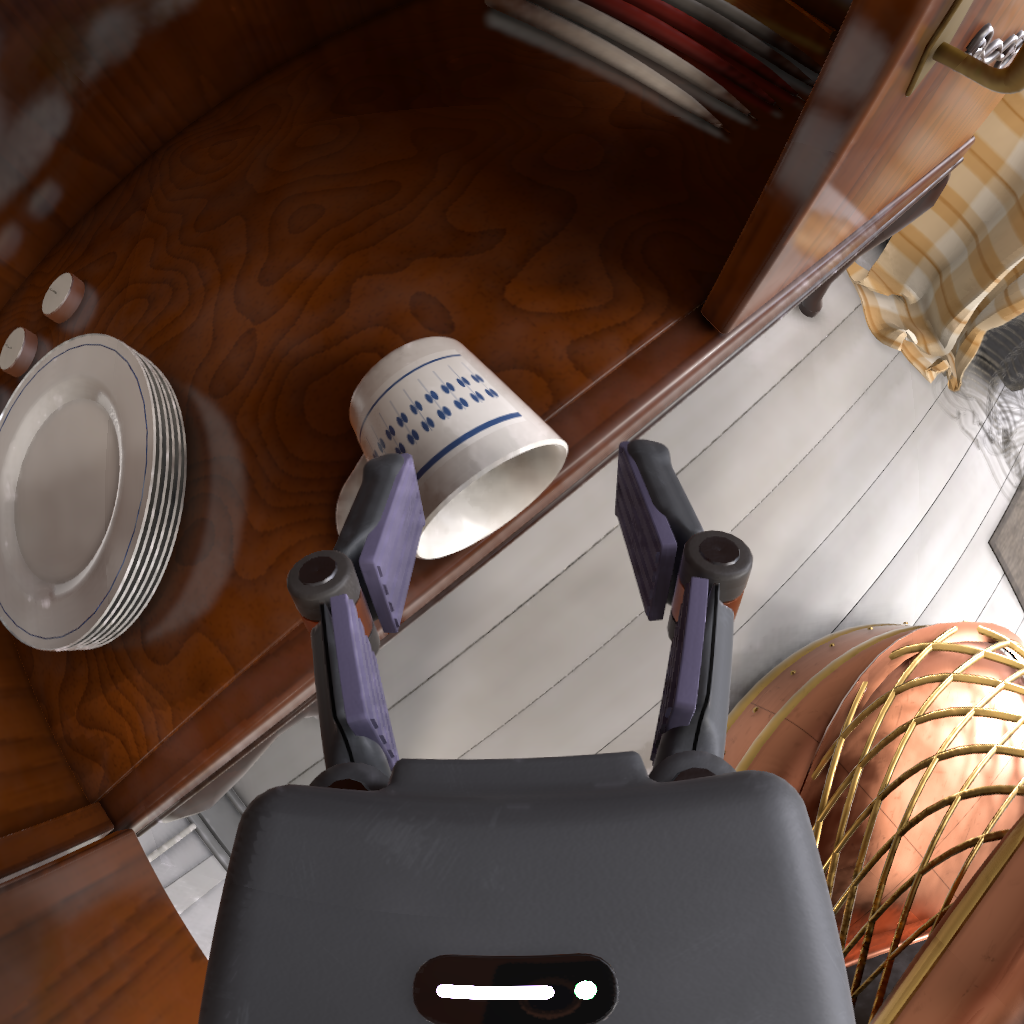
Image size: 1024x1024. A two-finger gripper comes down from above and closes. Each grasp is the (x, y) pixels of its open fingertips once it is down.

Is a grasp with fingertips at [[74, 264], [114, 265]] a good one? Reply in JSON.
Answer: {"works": false, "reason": "misses"}

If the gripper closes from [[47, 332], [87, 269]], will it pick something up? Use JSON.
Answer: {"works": true}

